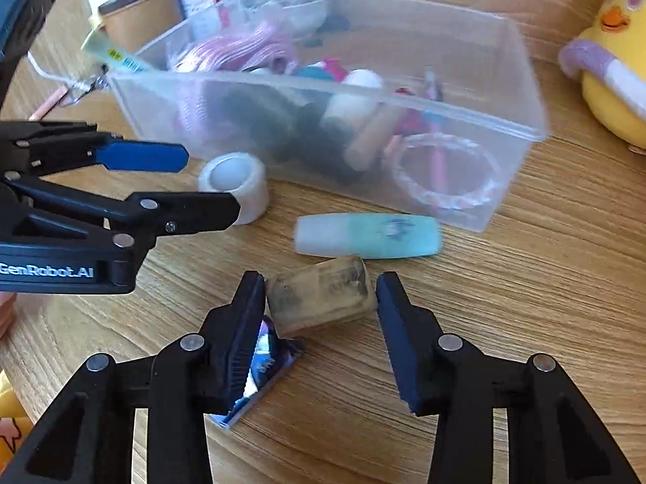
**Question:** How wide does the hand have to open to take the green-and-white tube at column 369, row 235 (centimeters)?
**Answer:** 2.3

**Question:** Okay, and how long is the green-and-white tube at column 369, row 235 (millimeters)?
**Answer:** 74

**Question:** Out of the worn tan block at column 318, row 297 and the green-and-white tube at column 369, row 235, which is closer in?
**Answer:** worn tan block

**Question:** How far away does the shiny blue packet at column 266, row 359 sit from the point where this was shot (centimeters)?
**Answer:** 12.5

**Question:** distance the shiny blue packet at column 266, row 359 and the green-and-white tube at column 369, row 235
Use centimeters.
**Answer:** 7.5

